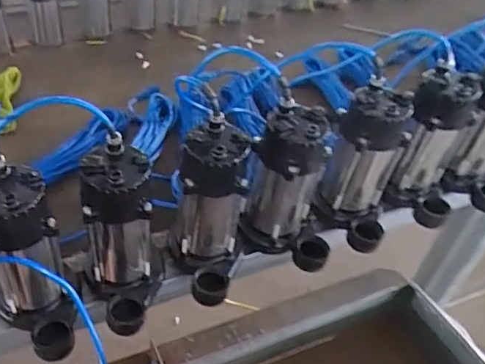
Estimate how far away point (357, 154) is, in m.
0.74
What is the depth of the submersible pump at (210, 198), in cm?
70.2
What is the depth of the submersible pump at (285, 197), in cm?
75.1
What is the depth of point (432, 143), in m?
0.78
